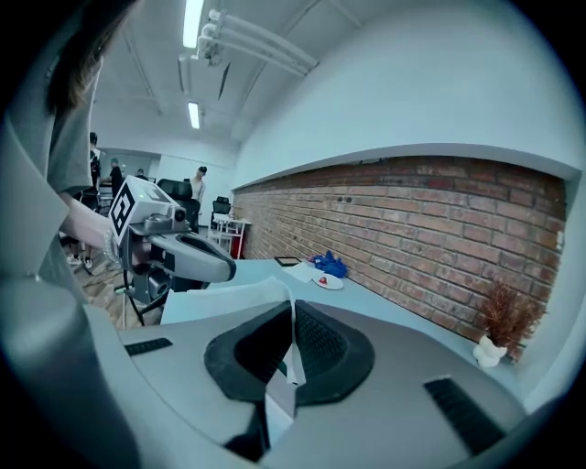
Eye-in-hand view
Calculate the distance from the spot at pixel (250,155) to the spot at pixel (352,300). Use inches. 118.1 inches
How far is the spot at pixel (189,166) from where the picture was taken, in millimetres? 3289 millimetres
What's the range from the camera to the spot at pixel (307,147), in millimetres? 970 millimetres
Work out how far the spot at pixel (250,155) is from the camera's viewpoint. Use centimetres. 254.2 centimetres
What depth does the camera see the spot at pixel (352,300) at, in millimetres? 508 millimetres
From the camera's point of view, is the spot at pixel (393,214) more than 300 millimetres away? Yes
